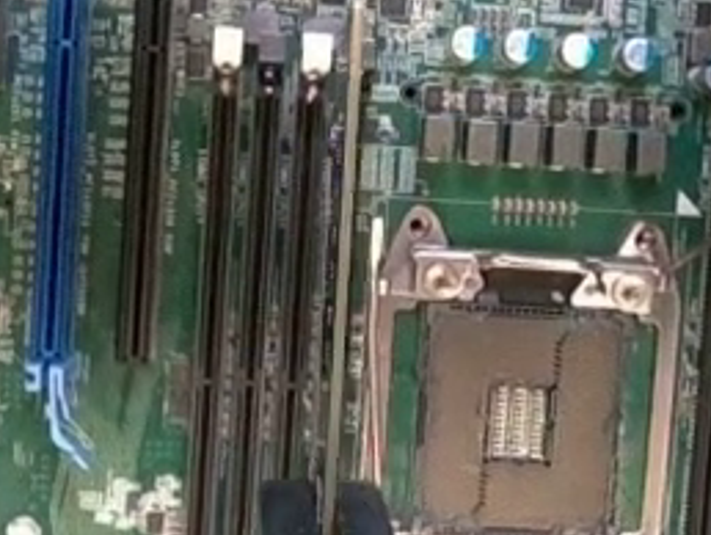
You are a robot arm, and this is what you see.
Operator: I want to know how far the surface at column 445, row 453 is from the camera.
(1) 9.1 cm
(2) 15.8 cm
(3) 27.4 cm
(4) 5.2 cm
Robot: (3) 27.4 cm
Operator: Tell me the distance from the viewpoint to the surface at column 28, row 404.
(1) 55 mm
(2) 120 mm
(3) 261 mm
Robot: (3) 261 mm
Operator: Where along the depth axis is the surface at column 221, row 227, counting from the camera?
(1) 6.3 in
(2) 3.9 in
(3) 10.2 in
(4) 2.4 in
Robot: (3) 10.2 in
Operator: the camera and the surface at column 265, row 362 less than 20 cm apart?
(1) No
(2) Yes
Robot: (1) No
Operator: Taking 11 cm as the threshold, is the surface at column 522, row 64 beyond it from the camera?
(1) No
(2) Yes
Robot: (2) Yes
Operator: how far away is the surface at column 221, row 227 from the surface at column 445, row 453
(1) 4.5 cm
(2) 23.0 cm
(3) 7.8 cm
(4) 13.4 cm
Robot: (3) 7.8 cm
